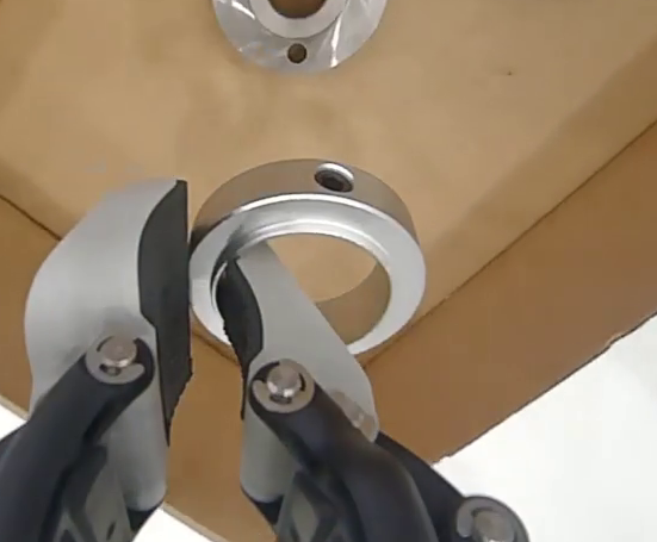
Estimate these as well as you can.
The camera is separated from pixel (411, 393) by 0.227 m.
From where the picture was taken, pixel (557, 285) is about 0.203 m away.
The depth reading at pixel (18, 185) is 0.211 m.
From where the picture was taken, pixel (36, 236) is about 0.213 m away.
